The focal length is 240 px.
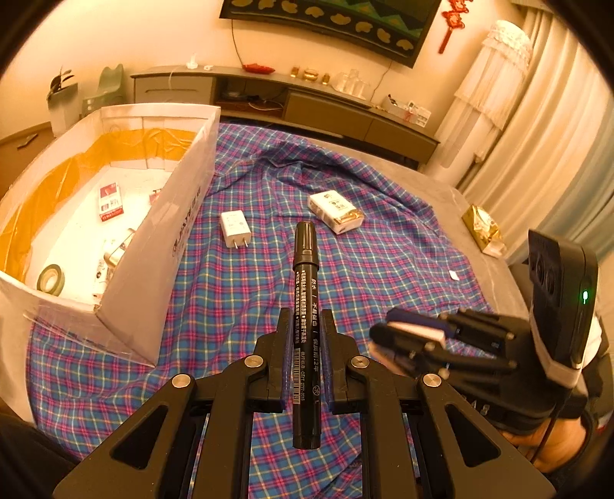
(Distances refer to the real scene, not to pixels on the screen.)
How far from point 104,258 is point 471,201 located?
2.25 m

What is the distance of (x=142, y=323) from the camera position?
0.14 metres

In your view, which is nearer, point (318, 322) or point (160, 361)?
point (318, 322)

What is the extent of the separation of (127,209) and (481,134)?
2089 mm

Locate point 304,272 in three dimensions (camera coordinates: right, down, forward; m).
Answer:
(0.001, 0.010, 0.132)

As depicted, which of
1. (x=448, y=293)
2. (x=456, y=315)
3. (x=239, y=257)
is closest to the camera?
(x=456, y=315)

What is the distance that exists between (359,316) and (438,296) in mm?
151

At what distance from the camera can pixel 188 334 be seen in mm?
190

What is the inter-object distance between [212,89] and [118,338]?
1580mm

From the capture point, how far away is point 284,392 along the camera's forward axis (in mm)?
70

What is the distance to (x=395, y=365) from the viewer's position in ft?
0.50

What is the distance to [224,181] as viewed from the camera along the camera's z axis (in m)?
0.35

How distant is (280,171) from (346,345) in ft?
1.19

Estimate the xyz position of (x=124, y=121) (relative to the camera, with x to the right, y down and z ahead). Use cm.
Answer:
(-28.1, -20.8, 24.6)

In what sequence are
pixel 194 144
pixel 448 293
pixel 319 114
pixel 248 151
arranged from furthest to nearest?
pixel 319 114
pixel 248 151
pixel 448 293
pixel 194 144

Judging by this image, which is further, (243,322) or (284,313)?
(243,322)

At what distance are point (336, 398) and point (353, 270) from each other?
249mm

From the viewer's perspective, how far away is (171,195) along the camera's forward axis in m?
0.16

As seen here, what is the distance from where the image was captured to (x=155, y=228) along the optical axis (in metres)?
0.15

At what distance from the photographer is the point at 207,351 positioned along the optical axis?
19.6 cm

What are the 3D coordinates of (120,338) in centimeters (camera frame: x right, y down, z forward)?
(-11.3, 5.2, 10.7)

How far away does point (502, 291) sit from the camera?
39.6 centimetres

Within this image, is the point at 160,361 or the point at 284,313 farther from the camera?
the point at 160,361
